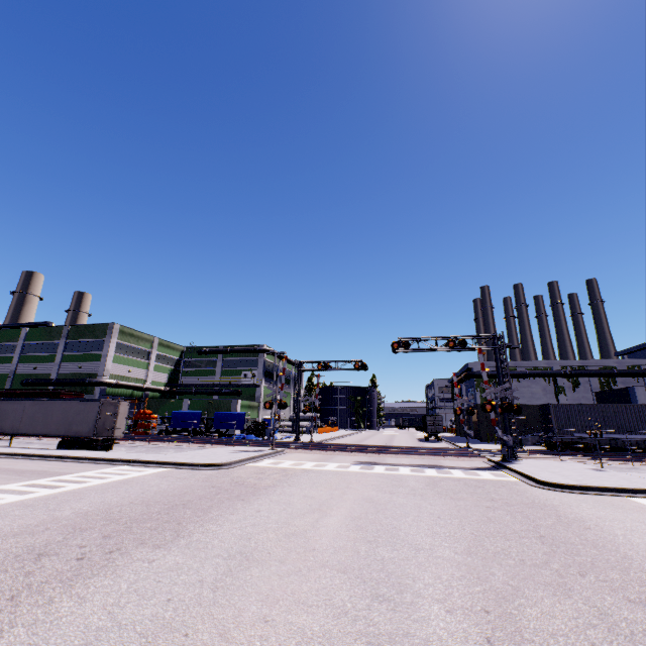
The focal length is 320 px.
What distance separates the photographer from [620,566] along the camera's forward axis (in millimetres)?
6301

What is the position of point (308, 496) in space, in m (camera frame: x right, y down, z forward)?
(-0.52, 6.20, 11.56)

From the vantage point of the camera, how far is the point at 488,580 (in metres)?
5.62

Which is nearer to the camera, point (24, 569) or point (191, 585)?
point (191, 585)

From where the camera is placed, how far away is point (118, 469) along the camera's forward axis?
53.3 feet

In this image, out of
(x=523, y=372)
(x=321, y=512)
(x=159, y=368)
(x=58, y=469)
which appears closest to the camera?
(x=321, y=512)

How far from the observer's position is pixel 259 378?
55.5 m

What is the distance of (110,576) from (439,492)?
440 inches

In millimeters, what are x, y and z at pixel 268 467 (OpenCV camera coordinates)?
(-3012, 8079, 18016)

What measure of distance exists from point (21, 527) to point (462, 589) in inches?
388

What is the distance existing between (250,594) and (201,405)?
4698 centimetres

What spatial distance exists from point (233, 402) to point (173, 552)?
138 ft

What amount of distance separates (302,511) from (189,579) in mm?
4691

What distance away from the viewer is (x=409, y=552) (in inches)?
266

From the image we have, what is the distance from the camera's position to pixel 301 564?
20.0 feet

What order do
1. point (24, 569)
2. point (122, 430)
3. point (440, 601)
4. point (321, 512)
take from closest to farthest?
point (440, 601), point (24, 569), point (321, 512), point (122, 430)

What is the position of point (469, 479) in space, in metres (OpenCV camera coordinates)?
(7.08, 7.56, 15.56)

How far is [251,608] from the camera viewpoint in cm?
466

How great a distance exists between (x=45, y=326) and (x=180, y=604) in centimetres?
5904

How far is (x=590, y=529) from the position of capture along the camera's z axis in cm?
853

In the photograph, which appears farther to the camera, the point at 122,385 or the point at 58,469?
the point at 122,385

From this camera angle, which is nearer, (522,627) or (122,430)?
(522,627)

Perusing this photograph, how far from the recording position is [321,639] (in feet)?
13.2
